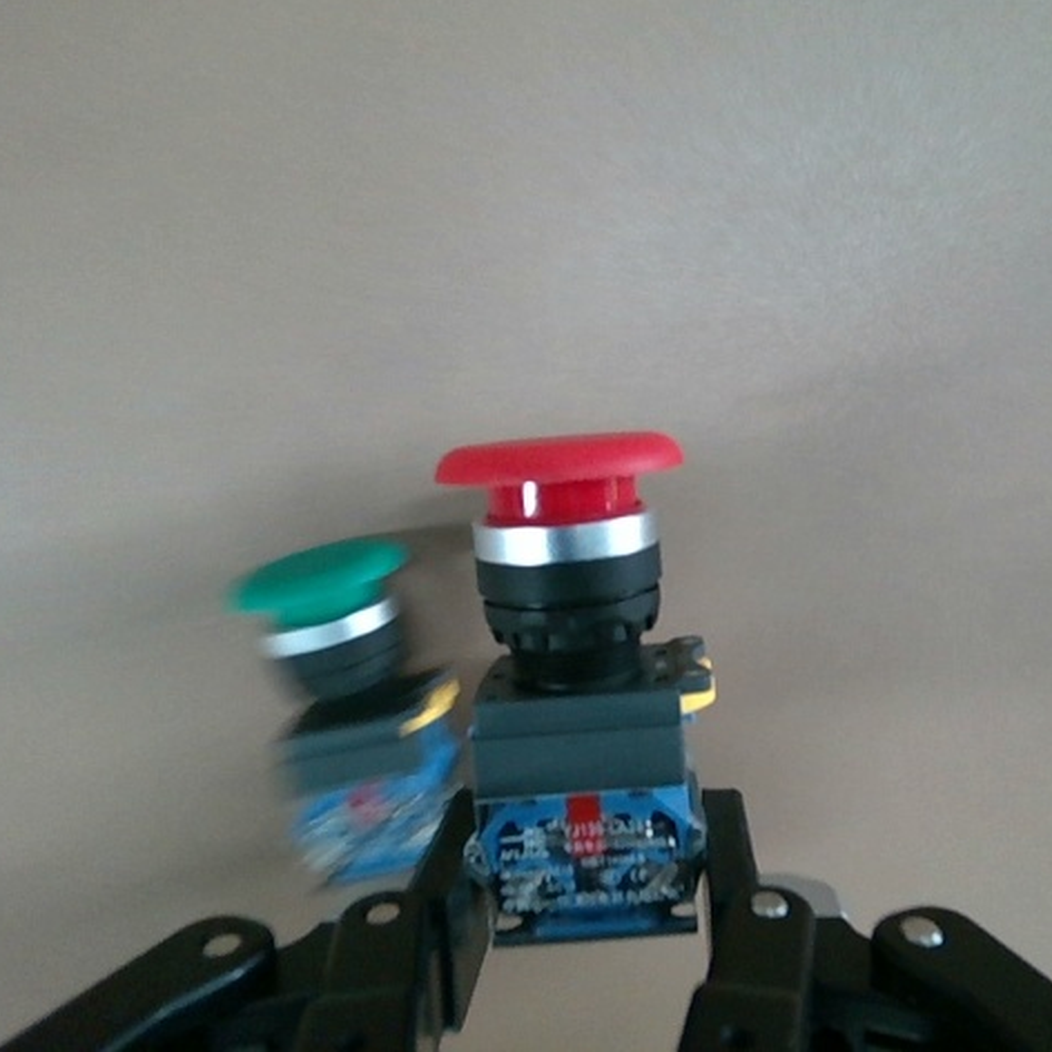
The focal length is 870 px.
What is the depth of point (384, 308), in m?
0.215
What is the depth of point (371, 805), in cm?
20.9
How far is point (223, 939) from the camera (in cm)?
10.7
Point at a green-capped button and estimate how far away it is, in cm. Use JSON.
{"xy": [328, 582], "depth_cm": 20.0}
